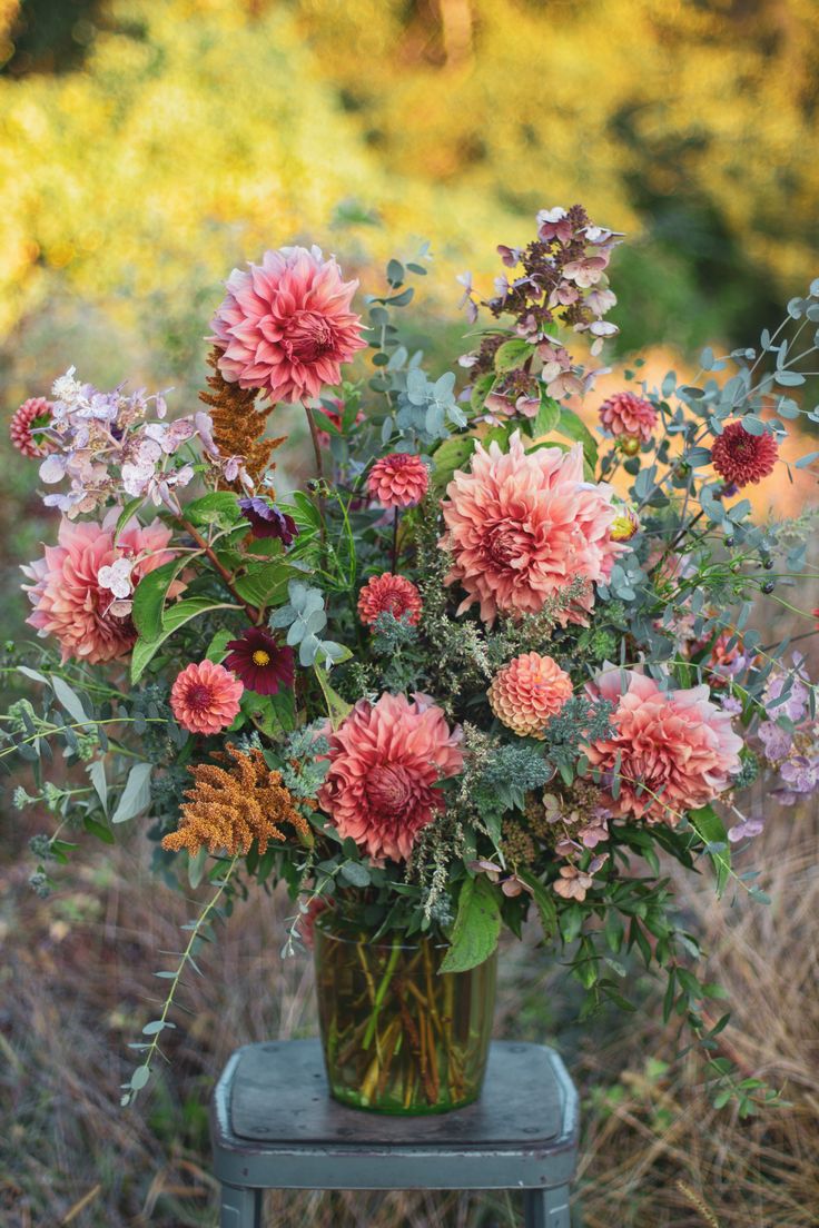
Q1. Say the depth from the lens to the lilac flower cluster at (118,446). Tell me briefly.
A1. 1.60 meters, roughly.

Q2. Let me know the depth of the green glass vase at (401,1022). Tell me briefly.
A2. It's about 1.85 meters away.

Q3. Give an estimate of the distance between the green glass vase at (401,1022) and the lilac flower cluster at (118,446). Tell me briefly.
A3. Roughly 0.64 meters.

